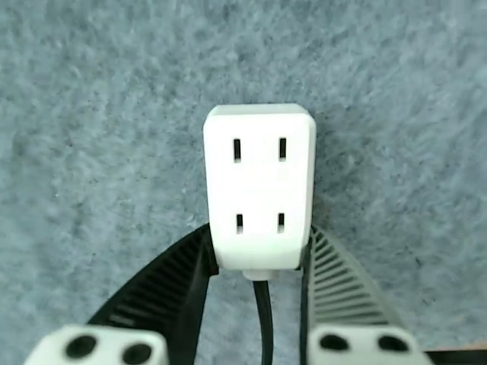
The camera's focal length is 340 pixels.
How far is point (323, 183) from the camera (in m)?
0.143
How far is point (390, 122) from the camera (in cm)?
13.2
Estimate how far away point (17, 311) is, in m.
0.180
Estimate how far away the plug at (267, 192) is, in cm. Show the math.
Actual size ≈ 3.2 cm
Edge pixels: (207, 192), (312, 192)
Apparent size = 312 - 207 = 105 px
Distance from the camera = focal length * actual size / apparent size = 340 * 3.2 / 105 = 10.4 cm
